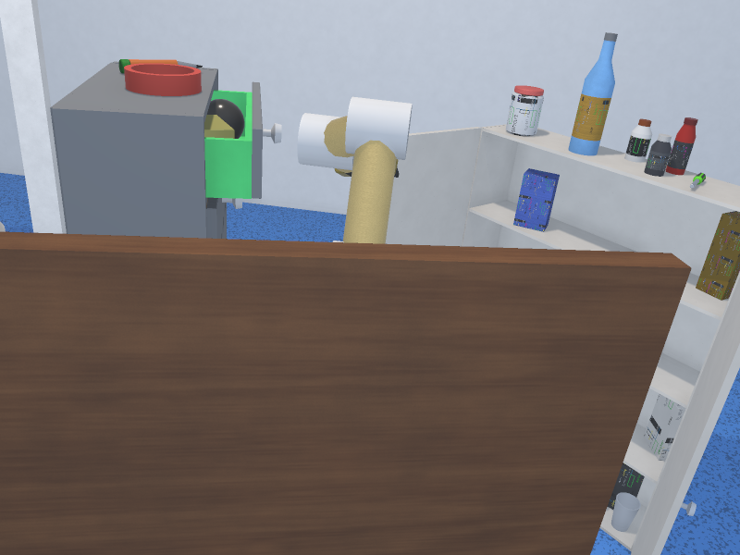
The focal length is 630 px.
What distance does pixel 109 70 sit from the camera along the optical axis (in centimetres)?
87.5

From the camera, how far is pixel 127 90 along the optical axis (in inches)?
30.29

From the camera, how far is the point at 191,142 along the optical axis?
2.263 feet

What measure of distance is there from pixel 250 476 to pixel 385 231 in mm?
723

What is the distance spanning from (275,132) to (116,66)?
0.27 m

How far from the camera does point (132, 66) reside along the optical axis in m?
0.79

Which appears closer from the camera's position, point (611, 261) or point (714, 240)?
point (611, 261)

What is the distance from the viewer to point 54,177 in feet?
7.66

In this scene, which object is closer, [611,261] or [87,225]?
[611,261]

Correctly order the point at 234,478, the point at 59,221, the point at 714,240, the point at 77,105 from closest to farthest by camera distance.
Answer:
1. the point at 234,478
2. the point at 77,105
3. the point at 714,240
4. the point at 59,221

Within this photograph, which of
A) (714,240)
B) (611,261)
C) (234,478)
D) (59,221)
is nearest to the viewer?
(611,261)

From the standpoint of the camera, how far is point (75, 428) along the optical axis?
339 mm

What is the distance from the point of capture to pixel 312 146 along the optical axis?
1.14 metres

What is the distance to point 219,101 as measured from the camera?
2.958 ft

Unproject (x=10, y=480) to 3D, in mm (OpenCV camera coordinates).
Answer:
(-200, 113, 348)

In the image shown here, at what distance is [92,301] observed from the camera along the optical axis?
0.31m

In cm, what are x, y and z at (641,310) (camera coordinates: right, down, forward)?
(15.4, 1.9, 35.4)

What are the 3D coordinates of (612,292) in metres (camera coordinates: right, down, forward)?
(0.134, 0.008, 0.346)

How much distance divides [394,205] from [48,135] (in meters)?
1.37

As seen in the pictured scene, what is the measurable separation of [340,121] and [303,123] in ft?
0.25

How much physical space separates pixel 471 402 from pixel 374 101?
2.550ft

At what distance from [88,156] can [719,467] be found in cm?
222.3

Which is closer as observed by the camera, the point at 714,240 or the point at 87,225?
the point at 87,225
